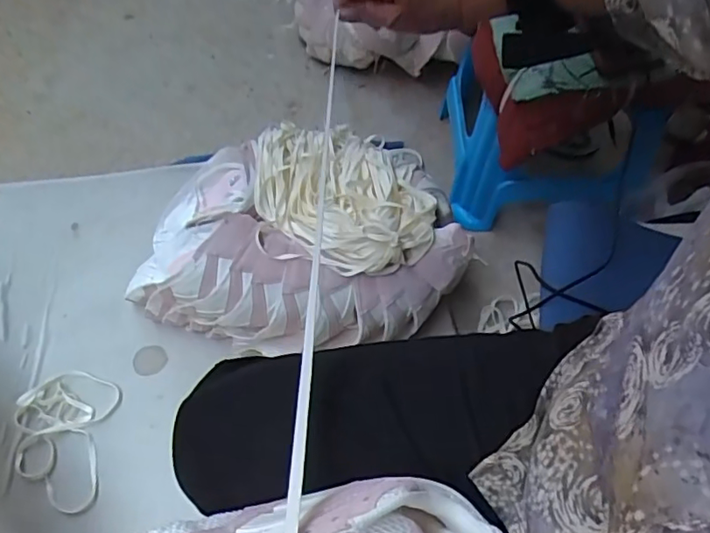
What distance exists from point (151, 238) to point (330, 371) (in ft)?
2.098

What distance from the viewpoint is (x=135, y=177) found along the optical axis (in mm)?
990

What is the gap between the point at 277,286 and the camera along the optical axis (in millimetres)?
724

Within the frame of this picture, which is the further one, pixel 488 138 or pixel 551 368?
pixel 488 138

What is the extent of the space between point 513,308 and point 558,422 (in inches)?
21.27

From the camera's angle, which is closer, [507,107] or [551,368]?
[551,368]

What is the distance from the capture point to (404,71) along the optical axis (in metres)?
1.151

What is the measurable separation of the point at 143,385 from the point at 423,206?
1.563 feet

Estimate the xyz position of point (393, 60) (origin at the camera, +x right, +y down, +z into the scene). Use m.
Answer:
(0.076, -0.408, 1.107)

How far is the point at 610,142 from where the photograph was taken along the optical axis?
38.81 inches

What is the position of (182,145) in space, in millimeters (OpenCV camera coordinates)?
(-344, -240, 1116)

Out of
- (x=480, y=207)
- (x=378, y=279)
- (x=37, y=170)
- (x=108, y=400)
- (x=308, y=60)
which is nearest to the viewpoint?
(x=378, y=279)

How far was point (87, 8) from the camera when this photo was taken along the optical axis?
1.247 metres

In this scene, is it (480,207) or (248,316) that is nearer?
(248,316)

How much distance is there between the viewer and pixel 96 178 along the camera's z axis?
3.278 ft

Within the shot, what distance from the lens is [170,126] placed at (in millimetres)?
1118

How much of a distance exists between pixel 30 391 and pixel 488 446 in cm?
70.7

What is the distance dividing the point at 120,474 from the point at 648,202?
0.862 meters

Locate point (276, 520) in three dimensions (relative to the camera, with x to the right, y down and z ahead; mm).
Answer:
(-45, 146, 321)

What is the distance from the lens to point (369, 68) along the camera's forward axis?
1.148m

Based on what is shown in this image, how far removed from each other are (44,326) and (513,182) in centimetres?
75.6

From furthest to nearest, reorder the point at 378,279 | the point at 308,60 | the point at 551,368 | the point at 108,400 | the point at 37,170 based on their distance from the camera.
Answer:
the point at 308,60 → the point at 37,170 → the point at 108,400 → the point at 378,279 → the point at 551,368

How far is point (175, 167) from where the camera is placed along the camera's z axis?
1016 millimetres
